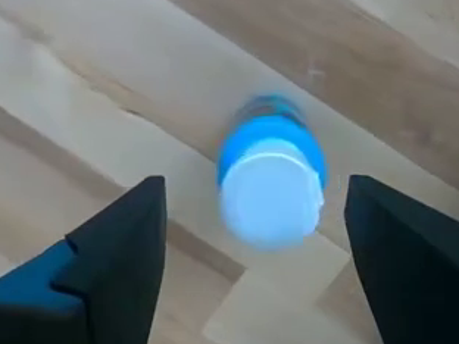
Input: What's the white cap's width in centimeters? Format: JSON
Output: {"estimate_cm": 2.6}
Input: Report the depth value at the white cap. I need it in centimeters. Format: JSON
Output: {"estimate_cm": 12.3}
